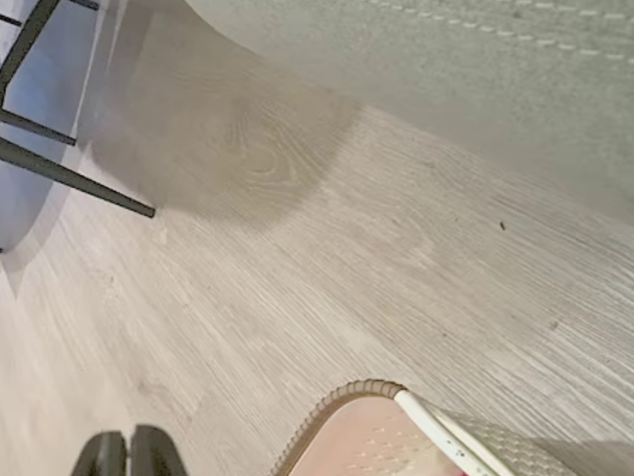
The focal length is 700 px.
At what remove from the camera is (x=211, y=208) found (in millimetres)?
970

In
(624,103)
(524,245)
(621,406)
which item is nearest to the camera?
(624,103)

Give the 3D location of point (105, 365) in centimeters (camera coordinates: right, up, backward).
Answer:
(-35.6, -21.4, -114.3)

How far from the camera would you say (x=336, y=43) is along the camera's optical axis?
1.049 feet

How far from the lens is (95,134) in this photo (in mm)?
1386

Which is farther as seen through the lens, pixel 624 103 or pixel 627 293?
pixel 627 293

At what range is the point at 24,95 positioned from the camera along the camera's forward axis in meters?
1.87

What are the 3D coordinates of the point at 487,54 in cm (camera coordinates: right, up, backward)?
(4.9, 5.5, -24.2)

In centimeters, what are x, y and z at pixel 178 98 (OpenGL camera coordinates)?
(-21.8, 22.2, -111.9)

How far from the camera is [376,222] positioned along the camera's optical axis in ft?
2.36

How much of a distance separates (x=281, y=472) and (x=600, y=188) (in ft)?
1.07

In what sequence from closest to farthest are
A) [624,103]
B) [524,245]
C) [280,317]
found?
[624,103] → [524,245] → [280,317]

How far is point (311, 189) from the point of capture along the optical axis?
80.8 cm

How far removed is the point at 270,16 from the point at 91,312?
0.99m

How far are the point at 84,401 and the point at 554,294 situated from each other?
88.1 cm

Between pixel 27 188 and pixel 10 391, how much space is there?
1.741 feet

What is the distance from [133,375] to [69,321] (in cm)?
33.7

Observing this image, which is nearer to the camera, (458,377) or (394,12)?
(394,12)

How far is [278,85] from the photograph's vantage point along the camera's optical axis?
902 millimetres

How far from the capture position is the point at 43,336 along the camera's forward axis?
1.42 meters

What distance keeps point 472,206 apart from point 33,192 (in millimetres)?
1311

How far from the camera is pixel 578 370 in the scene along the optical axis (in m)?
0.54

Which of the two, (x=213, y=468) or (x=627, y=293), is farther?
(x=213, y=468)
